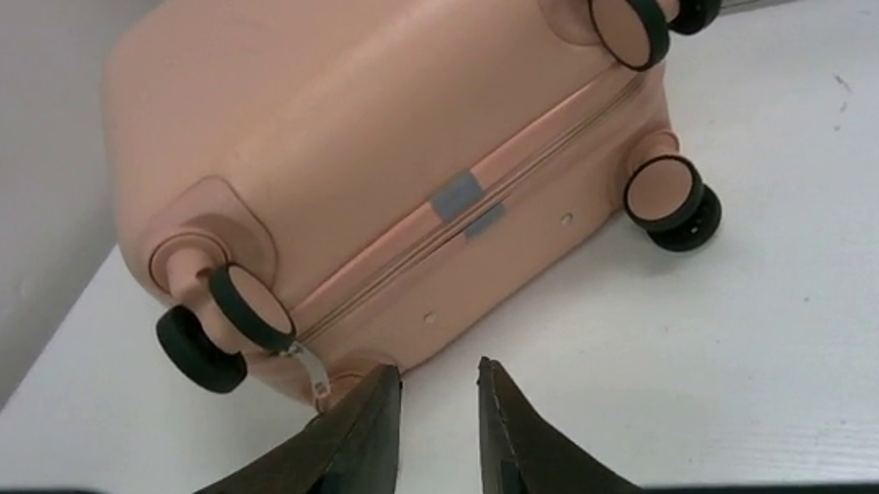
Pretend the robot grabs the zip and brings it to the caster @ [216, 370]. Does the gripper carry it left or right in the frame?
A) right B) left
=> B
Tell me if the zip is up or down from the caster in this photo.
A) down B) up
=> B
is a 0.98 cm opening between the fingers too small for the caster?
A) Yes B) No
=> A
